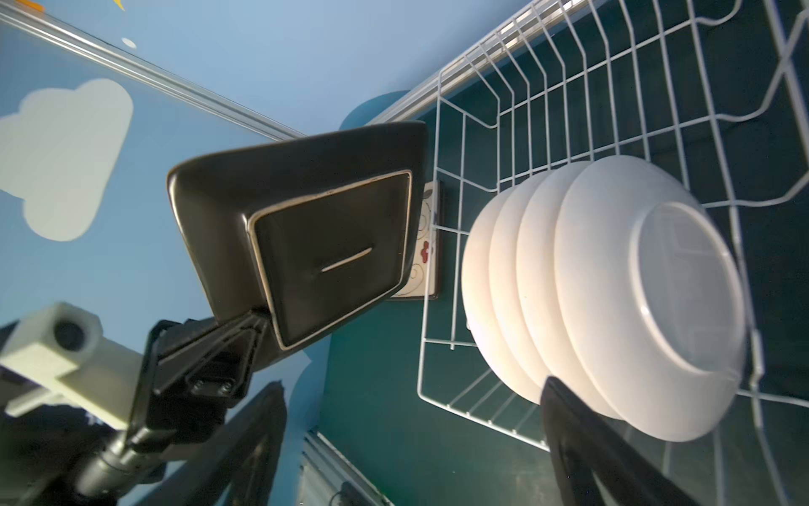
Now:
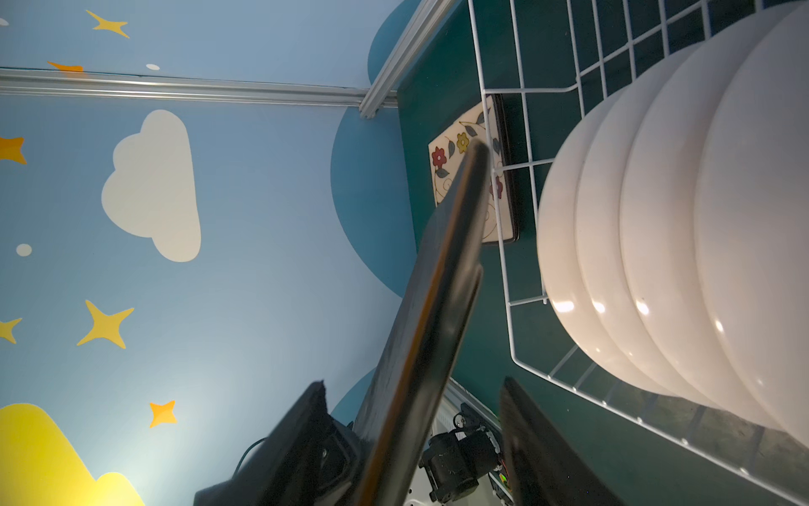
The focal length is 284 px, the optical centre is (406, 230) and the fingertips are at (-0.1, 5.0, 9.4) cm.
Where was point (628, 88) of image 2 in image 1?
[523, 182]
